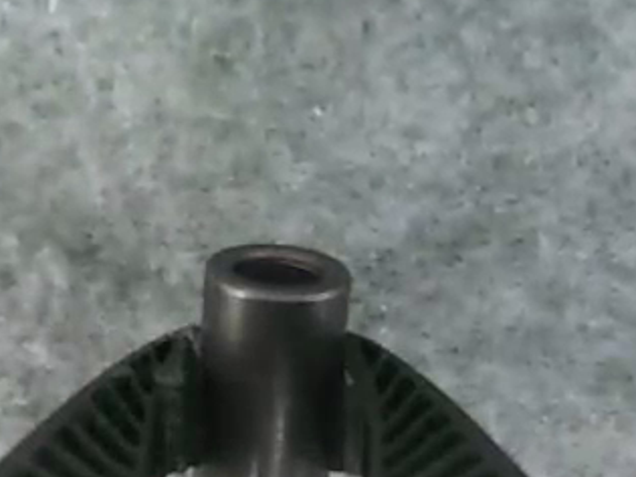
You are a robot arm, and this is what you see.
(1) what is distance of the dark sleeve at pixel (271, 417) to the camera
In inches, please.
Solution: Roughly 4.5 inches from the viewpoint.
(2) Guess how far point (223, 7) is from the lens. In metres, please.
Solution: It's about 0.127 metres away.
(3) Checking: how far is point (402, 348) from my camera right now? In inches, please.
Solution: Estimated at 5.4 inches.
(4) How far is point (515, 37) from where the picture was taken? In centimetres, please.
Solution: The depth is 12.6 centimetres.
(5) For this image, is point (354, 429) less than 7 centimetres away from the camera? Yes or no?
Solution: No.
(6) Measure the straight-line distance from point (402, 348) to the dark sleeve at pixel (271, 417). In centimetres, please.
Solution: About 3.0 centimetres, straight-line.
